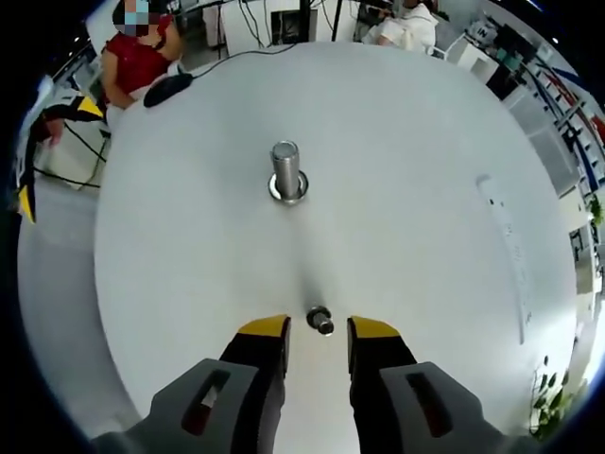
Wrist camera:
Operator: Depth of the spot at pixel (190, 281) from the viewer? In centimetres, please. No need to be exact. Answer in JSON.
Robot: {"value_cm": 17}
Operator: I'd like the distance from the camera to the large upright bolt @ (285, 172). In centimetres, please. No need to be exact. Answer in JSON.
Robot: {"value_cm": 14}
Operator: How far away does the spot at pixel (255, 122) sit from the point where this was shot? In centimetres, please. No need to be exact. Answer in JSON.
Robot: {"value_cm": 22}
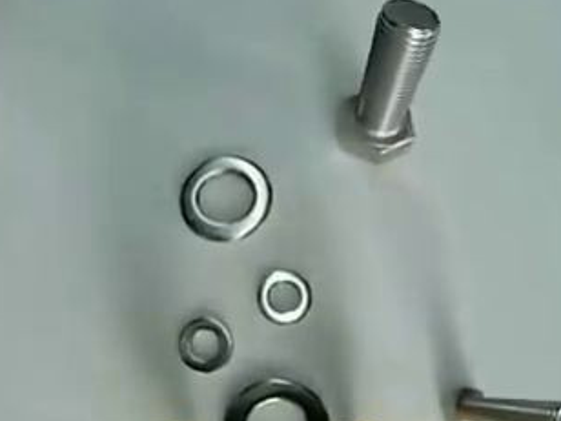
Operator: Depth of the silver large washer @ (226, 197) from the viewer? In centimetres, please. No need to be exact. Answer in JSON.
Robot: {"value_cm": 15}
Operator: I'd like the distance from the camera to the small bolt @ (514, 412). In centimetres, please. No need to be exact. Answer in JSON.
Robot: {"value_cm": 8}
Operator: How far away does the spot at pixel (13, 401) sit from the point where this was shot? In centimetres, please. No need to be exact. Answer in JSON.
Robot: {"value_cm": 12}
